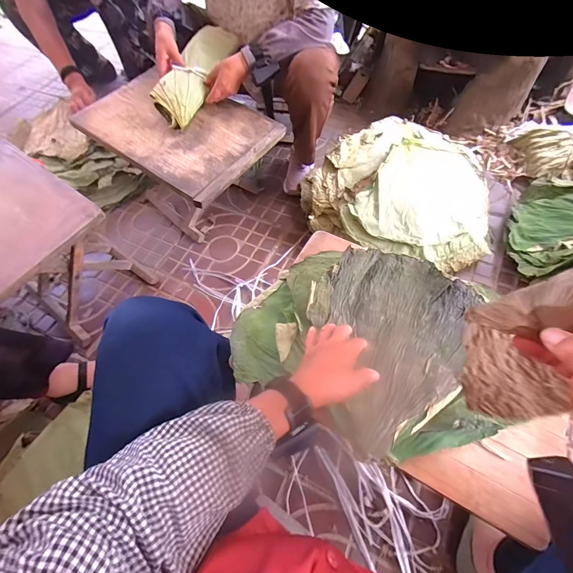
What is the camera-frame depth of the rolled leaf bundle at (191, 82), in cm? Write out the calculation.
Edge pixels: (168, 26), (169, 124)
Physical size across the line of sight: about 24.9 cm
Size in pixels = sqrt((169 - 168)^2 + (124 - 26)^2) = 98 px
Focal length: about 320 px
Depth = focal length * physical size / size in pixels = 320 * 24.9 / 98 = 81.3 cm
